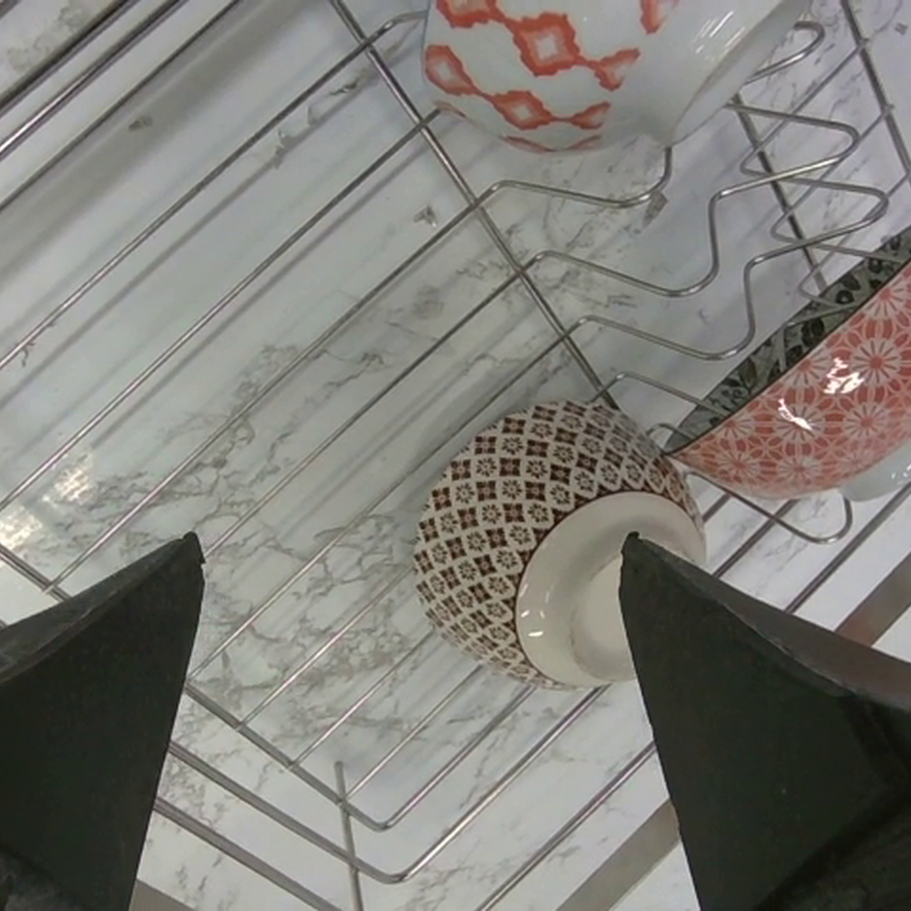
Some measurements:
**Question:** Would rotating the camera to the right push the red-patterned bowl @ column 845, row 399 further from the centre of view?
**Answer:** no

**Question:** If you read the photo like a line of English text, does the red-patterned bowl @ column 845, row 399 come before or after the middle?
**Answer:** after

